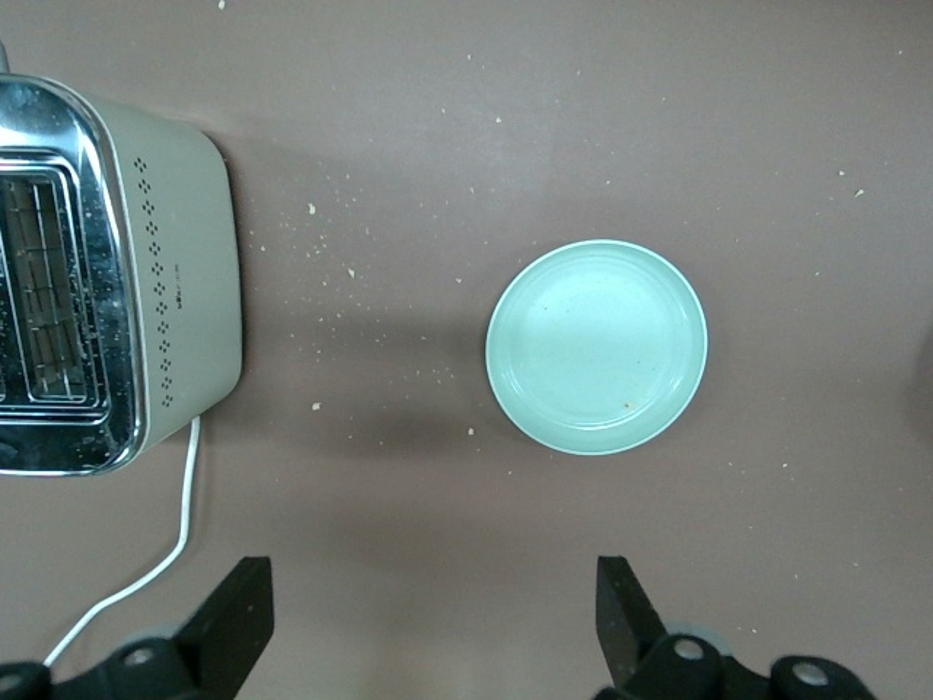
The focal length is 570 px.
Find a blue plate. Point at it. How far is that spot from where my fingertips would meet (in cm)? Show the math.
Where the fingertips would meet: at (435, 569), depth ≈ 16.4 cm
Blue plate: at (598, 331), depth ≈ 52.0 cm
Ahead = object depth - fingertip depth = 52.0 - 16.4 = 35.6 cm
Right of the fingertips ≈ 12.7 cm
Down from the fingertips ≈ -8.5 cm
Total distance = √(ahead² + right² + down²) = √(35.6² + 12.7² + (-8.5)²) = 38.7 cm
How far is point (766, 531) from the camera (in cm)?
57.3
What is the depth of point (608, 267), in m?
0.503
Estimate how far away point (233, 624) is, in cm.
12.7
